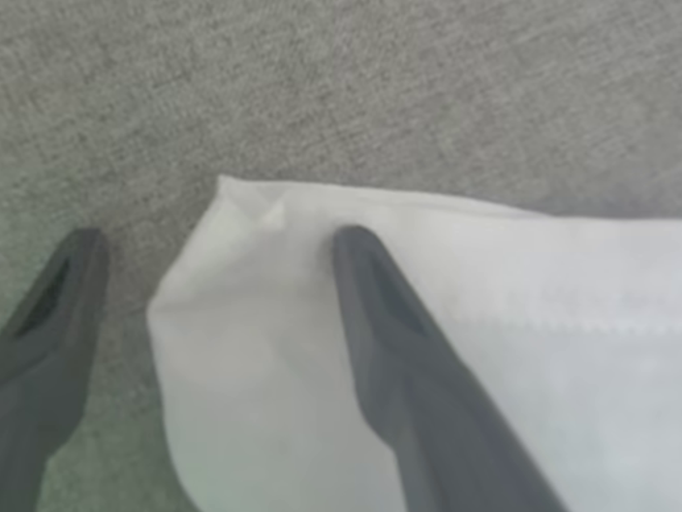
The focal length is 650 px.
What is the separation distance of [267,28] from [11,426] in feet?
0.24

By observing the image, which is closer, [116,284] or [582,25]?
[116,284]

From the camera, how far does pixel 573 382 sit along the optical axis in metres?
0.11

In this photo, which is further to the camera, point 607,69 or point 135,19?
point 607,69

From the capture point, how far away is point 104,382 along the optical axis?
10.0 centimetres

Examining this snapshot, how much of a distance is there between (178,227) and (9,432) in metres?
0.04

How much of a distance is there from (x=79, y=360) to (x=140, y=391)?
0.071 ft

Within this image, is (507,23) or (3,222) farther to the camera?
(507,23)

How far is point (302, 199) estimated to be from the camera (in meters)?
0.11

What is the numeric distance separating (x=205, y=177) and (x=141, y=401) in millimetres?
37

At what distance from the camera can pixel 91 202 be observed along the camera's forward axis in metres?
0.10

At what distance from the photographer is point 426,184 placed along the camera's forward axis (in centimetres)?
11.4

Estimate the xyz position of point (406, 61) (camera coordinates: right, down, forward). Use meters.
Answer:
(0.012, -0.034, 0.113)

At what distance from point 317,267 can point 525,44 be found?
5.6cm

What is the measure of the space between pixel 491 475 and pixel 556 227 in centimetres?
5.8

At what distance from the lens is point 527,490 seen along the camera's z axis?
0.220 feet

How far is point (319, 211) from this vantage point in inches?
4.25

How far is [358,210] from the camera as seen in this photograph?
11.0cm

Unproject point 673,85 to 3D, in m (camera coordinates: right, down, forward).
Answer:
(0.062, -0.032, 0.127)

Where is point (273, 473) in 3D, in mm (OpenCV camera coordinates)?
(-11, 34, 103)

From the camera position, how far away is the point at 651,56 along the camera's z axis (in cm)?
12.5
